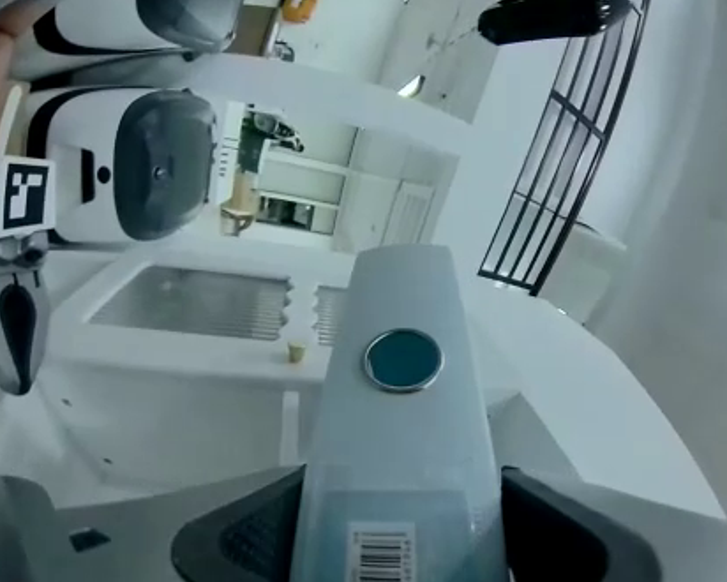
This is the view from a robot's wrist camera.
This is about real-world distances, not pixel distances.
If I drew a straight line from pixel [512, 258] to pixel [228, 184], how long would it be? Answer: About 361.3 cm.
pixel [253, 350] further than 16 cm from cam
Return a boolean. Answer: true
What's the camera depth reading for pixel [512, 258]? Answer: Looks like 205.4 cm.
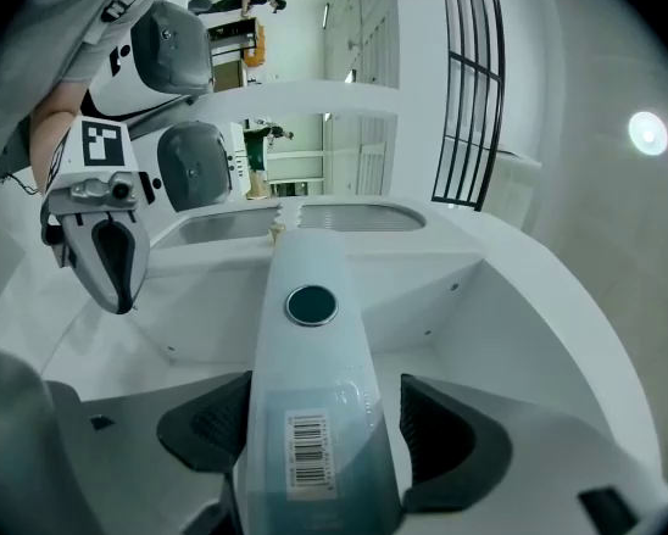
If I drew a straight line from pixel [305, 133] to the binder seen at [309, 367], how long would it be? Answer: About 518.4 cm.
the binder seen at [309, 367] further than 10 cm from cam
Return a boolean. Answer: false
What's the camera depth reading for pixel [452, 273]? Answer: Looks like 25.4 cm.
